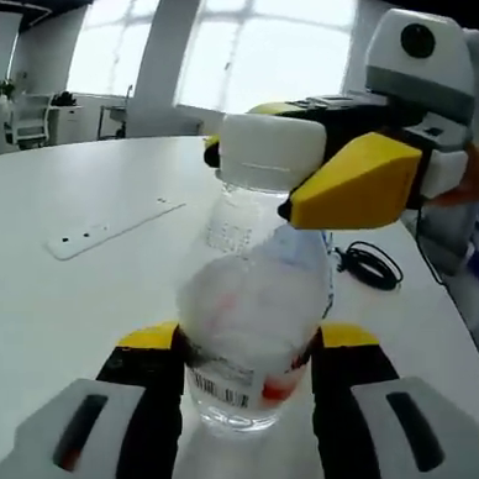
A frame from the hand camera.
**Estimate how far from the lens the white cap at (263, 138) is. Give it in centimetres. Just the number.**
7.1

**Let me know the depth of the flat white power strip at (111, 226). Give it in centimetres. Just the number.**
35.6

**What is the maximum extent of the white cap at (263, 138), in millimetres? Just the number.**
30

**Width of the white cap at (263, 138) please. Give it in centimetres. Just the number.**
2.1

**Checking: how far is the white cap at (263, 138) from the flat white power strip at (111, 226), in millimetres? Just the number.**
358

